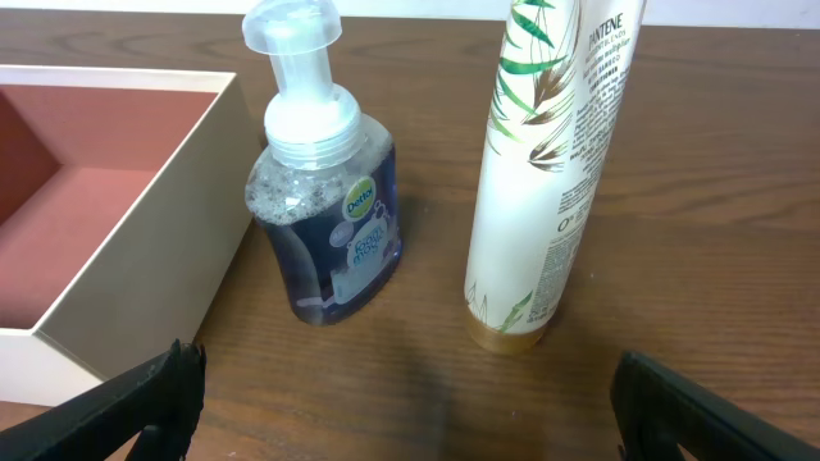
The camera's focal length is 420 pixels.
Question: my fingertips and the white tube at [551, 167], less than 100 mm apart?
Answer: yes

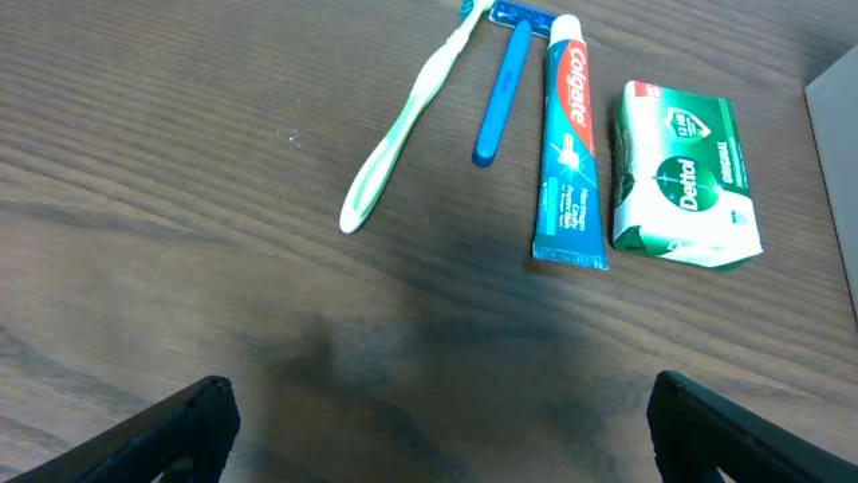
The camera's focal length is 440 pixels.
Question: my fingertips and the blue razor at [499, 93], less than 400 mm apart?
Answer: yes

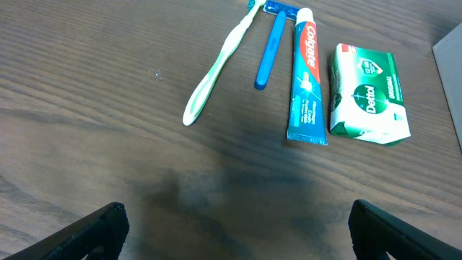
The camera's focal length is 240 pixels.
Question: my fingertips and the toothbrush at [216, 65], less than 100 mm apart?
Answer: no

